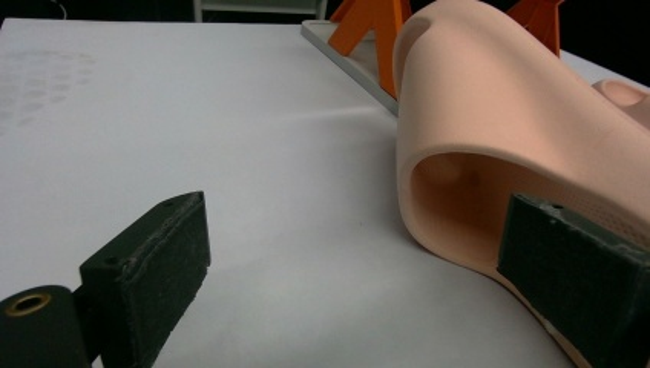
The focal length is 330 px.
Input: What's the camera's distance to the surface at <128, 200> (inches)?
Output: Measured from the camera, the surface at <128, 200> is 7.0 in away.
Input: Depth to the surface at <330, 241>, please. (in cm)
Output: The surface at <330, 241> appears at a camera distance of 17.9 cm.
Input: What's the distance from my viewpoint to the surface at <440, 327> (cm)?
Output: The distance from the camera to the surface at <440, 327> is 15.2 cm.
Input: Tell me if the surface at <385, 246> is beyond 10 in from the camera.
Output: nope
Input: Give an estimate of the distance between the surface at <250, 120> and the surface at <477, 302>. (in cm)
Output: A straight line from the surface at <250, 120> to the surface at <477, 302> would be 19.3 cm long.
